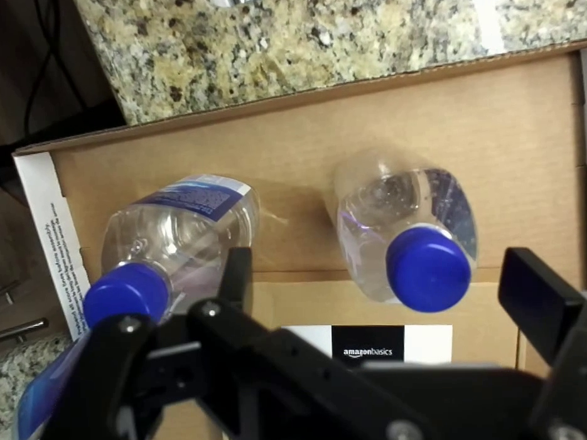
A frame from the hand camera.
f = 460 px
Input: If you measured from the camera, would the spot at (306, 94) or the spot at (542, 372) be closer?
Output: the spot at (306, 94)
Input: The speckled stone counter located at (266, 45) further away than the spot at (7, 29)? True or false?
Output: false
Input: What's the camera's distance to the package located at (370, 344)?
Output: 35.1 centimetres
